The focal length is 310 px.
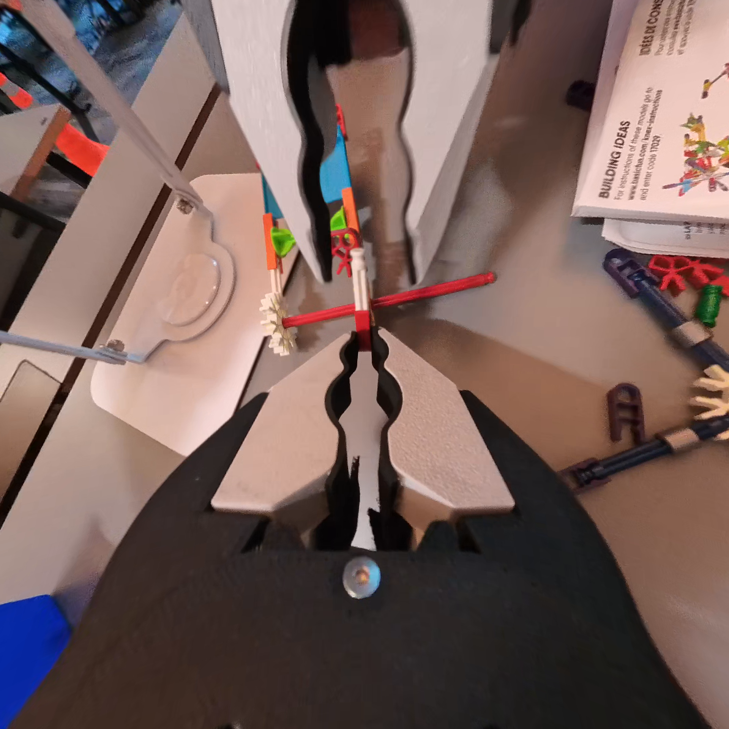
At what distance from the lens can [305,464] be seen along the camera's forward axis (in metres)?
0.072

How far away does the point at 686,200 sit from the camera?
12.0cm

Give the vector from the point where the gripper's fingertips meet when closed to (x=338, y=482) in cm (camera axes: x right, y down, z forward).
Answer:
(-0.6, 4.4, -7.9)

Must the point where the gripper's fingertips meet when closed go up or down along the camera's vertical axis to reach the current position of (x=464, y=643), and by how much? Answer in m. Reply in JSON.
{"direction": "down", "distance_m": 0.054}

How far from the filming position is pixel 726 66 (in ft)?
0.420

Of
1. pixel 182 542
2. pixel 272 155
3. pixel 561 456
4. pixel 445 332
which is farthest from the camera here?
pixel 445 332

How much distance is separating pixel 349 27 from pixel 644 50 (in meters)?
0.143

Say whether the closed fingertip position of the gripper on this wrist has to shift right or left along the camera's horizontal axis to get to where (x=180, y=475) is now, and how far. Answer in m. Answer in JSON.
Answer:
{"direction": "left", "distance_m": 0.042}

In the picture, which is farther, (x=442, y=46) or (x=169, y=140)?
(x=169, y=140)

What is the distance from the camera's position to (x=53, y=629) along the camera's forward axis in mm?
200

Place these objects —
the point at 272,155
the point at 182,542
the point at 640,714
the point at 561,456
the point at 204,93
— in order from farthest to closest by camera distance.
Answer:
1. the point at 204,93
2. the point at 561,456
3. the point at 272,155
4. the point at 182,542
5. the point at 640,714

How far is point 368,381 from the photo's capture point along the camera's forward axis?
0.175 m

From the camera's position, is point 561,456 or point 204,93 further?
point 204,93

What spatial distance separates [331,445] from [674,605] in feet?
0.457

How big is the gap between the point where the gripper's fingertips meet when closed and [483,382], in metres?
0.064

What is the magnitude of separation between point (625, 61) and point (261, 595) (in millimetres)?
246

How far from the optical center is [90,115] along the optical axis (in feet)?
9.224

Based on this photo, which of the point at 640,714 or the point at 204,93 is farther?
the point at 204,93

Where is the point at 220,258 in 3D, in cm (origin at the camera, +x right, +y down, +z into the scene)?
(-11.4, -8.3, 24.1)

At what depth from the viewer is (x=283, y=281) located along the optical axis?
0.214 m

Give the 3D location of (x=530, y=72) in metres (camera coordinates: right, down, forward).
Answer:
(0.103, -0.181, 0.190)

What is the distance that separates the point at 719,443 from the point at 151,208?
448 mm

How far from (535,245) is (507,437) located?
0.417 ft

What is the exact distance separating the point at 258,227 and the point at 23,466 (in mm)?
308

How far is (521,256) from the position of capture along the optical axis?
16.3 cm

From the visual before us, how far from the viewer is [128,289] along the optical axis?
0.954 feet

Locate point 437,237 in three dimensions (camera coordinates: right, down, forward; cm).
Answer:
(2.6, -4.5, 10.9)
